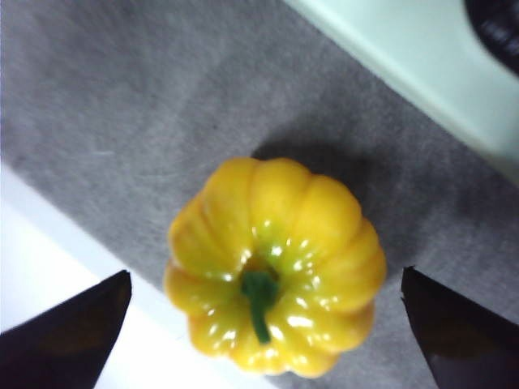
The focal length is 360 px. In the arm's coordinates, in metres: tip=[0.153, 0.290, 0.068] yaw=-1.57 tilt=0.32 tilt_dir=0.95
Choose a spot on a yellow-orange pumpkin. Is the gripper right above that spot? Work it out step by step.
Yellow-orange pumpkin: at (276, 268)
Going straight down, the gripper lands at: (268, 281)
Gap right in the image ≈ 0.003 m
Gap up in the image ≈ 0.005 m
Image right, in the arm's axes = (cos(yaw), sin(yaw)) = (cos(-1.57), sin(-1.57)) = (0.001, -1.000)
Image up, in the arm's axes = (-sin(yaw), cos(yaw)) = (1.000, 0.001)
Move = gap right · image right + gap up · image up = 0.003 · (0.001, -1.000) + 0.005 · (1.000, 0.001) = (0.005, -0.003) m
Target = tip + move = (0.153, 0.290) + (0.005, -0.003) = (0.158, 0.287) m
Length of the move = √(0.005² + (-0.003)²) = 0.006 m
Lined up (within 0.02 m)? 0.006 < 0.02, so yes
